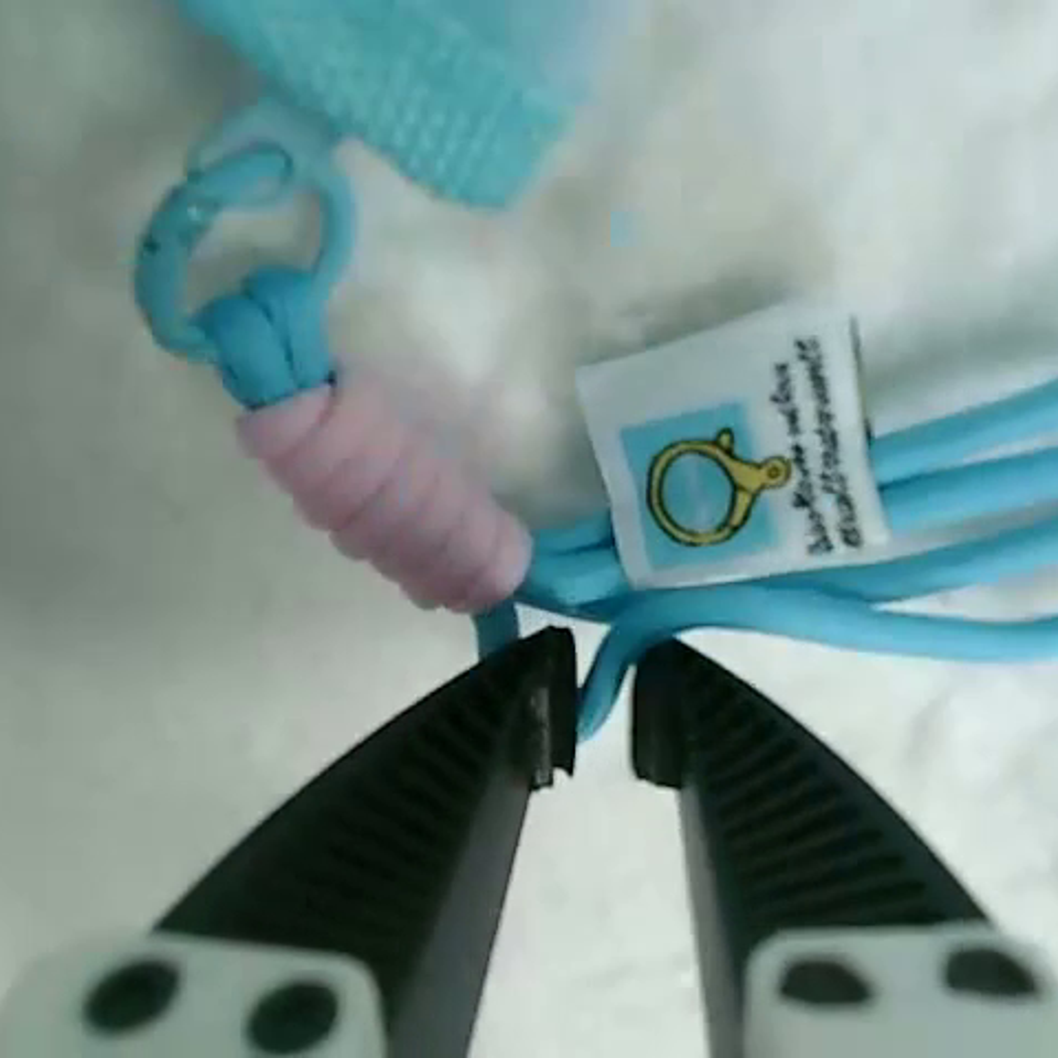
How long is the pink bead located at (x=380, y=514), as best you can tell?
4.2 centimetres
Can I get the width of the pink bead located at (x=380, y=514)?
2.0 centimetres
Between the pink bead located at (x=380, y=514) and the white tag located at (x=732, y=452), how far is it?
5.0 centimetres
